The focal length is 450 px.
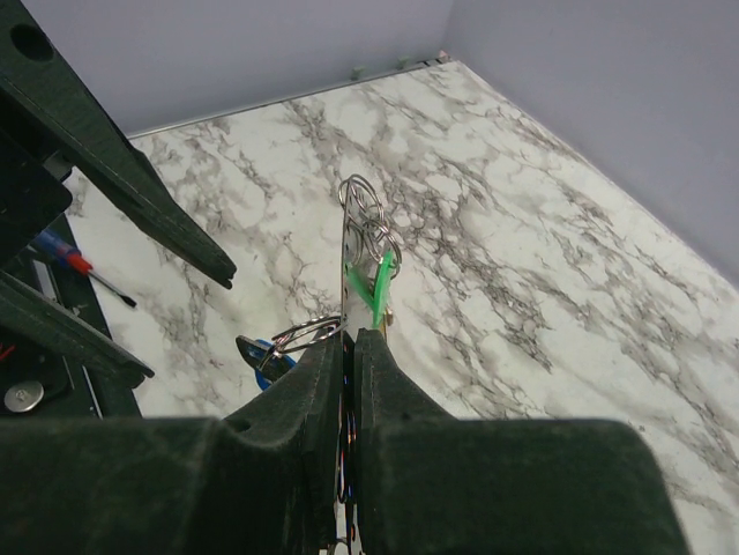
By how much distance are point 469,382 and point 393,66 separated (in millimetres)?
649

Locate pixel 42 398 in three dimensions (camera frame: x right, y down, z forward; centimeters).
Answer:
(-29.6, 10.5, 40.0)

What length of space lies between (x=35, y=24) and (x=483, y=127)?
2.296ft

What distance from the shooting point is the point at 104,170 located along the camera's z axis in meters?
0.13

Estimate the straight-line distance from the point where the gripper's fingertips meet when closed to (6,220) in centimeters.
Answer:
12.9

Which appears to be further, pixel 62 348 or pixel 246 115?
pixel 246 115

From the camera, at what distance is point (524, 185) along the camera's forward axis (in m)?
0.67

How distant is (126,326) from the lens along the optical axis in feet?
1.50

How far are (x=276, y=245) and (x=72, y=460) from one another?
52.1cm

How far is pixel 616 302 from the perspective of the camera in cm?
56.0

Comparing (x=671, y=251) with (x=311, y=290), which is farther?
(x=671, y=251)

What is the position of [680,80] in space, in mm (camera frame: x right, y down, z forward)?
(399, -260, 580)

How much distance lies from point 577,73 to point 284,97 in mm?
474

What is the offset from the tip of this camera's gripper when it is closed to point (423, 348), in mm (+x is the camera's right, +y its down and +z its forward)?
(60, 53, 337)

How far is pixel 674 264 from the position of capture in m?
0.61

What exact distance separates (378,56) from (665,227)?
561mm

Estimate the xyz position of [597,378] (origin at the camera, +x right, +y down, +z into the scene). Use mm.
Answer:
(247, 107, 494)

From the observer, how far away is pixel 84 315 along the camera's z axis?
1.524 feet

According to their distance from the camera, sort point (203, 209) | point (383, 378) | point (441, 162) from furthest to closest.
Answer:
point (441, 162) → point (203, 209) → point (383, 378)

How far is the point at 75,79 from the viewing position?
0.416ft

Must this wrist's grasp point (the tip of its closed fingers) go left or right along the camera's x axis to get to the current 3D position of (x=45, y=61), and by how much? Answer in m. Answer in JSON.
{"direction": "left", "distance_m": 0.084}

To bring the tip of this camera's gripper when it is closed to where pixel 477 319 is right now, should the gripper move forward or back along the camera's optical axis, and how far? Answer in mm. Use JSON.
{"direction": "forward", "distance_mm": 369}

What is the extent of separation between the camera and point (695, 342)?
21.28 inches

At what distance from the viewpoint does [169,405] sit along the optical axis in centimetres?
41.7

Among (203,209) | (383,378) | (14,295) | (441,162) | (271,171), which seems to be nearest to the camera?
(383,378)

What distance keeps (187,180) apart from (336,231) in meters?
0.21
